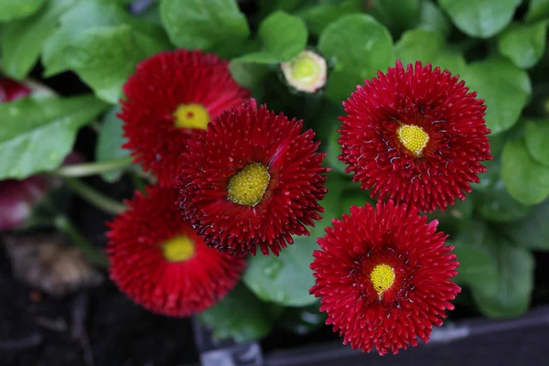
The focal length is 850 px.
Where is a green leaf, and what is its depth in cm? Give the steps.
Pixel: (108, 59)
Endpoints: (77, 72), (146, 40)
Size in pixels = sqrt((146 - 77)^2 + (72 - 40)^2) = 76 px
Real size: about 2.7 cm
Distance = focal length * real size / size in pixels = 850 * 2.7 / 76 = 30.2 cm
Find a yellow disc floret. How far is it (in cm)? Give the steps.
Pixel: (249, 185)
Endpoints: (232, 201), (265, 167)
Size in pixels = sqrt((265 - 232)^2 + (201 - 167)^2) = 47 px
Real size: about 1.2 cm
Distance = focal length * real size / size in pixels = 850 * 1.2 / 47 = 21.7 cm
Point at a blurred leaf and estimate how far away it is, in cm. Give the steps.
Pixel: (354, 53)
Endpoints: (332, 100), (371, 17)
Size in pixels = sqrt((371 - 332)^2 + (100 - 17)^2) = 92 px
Real size: about 3.0 cm
Distance = focal length * real size / size in pixels = 850 * 3.0 / 92 = 27.7 cm
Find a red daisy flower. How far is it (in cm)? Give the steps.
Pixel: (251, 181)
Endpoints: (207, 243), (296, 121)
Size in pixels = sqrt((296 - 207)^2 + (243 - 121)^2) = 151 px
Real size: about 3.9 cm
Distance = focal length * real size / size in pixels = 850 * 3.9 / 151 = 22.0 cm
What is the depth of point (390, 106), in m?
0.221
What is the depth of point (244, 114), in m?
0.219
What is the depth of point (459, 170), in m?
0.221
